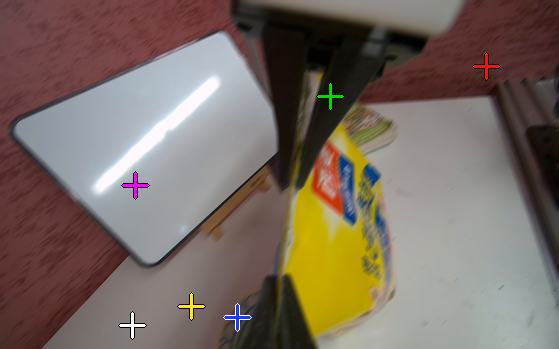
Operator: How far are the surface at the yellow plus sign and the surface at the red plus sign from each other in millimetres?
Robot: 853
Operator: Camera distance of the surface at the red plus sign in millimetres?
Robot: 507
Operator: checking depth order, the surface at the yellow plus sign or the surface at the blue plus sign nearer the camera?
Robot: surface at the blue plus sign
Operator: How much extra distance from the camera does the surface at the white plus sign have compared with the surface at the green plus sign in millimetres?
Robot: 249
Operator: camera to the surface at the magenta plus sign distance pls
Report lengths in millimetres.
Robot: 353
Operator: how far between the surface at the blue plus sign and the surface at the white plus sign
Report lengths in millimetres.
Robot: 232
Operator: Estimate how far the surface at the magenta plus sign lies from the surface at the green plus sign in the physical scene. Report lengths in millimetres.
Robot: 384
